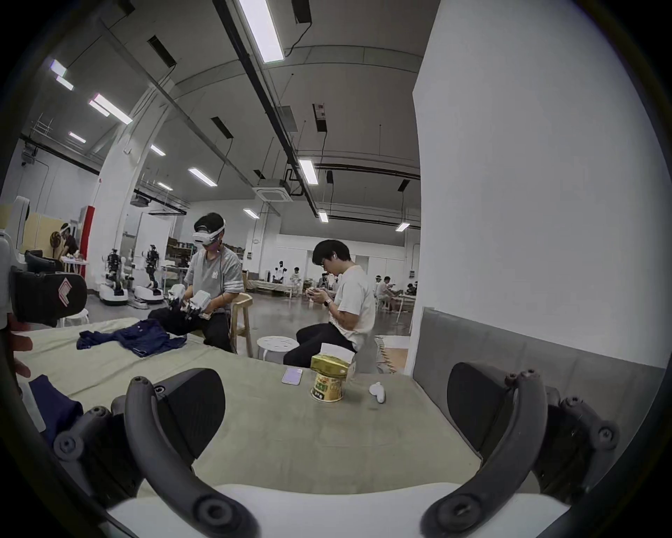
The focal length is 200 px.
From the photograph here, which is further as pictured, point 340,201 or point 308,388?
point 340,201

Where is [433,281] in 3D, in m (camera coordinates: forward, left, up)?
(1.129, -0.598, -0.071)

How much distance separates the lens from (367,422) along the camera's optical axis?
0.542 meters

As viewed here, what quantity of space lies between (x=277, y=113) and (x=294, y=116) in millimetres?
2190

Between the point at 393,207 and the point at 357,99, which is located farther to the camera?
the point at 393,207

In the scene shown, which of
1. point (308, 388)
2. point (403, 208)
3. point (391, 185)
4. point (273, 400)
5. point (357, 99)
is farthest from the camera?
point (403, 208)

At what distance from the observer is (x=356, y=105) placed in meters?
3.988

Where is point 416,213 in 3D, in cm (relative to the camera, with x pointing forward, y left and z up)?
(909.0, -396.5, 274.5)

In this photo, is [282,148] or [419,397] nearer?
[419,397]

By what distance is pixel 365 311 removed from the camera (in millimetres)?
1244

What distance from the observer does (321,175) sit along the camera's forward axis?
778.8 cm

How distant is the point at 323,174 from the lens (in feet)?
25.354

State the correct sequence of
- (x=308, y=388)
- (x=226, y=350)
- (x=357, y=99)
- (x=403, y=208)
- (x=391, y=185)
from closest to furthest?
(x=308, y=388), (x=226, y=350), (x=357, y=99), (x=391, y=185), (x=403, y=208)

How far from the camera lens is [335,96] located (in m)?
3.707

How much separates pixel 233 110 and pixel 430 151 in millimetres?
5865

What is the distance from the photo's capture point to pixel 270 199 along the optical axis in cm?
595.7

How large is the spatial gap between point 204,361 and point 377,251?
28.918 feet

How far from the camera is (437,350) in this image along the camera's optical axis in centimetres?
72.7

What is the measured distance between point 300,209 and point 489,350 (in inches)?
376.46

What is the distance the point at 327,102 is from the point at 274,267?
7065 mm

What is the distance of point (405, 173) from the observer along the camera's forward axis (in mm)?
4514

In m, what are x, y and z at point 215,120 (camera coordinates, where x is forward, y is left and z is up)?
(4.307, 3.746, 4.637)

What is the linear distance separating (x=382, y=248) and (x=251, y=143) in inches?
279.06
